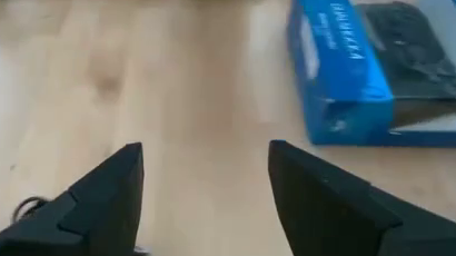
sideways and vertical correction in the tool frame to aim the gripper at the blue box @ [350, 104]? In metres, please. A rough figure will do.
right 0.12 metres and down 0.05 metres
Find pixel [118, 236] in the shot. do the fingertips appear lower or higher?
higher
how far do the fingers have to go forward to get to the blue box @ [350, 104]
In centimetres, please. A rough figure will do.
17 centimetres
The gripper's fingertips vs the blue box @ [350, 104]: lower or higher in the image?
lower
